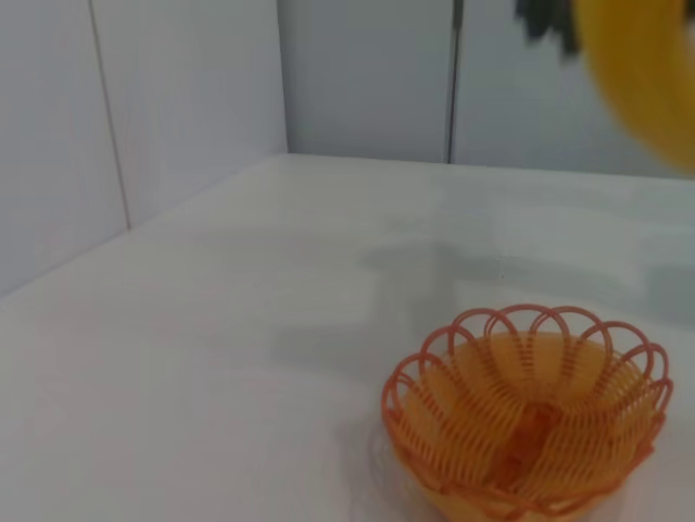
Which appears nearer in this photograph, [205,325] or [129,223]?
[205,325]

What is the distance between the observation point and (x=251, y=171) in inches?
34.07

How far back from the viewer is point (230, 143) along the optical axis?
2.710 ft

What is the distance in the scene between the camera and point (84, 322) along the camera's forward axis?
49.9 cm

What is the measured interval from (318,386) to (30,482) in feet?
0.539

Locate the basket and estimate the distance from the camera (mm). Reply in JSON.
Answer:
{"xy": [529, 418], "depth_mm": 361}

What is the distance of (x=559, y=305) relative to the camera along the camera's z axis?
0.500 metres

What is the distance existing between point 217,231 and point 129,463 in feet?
1.135

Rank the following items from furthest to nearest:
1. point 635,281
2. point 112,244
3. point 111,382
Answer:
point 112,244 → point 635,281 → point 111,382

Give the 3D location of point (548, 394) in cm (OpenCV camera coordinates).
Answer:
(11.9, 7.4, 37.8)

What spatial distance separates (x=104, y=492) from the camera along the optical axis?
33.4 centimetres

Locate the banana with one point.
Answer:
[641, 76]

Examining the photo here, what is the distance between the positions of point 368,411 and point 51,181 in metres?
0.357

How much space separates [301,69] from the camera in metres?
0.923

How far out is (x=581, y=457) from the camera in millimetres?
330

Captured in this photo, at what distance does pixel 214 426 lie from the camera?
378 mm

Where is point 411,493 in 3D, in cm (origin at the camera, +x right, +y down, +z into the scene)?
(3.5, 11.2, 32.5)

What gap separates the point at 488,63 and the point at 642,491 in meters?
0.633

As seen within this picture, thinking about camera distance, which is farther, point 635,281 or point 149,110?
point 149,110
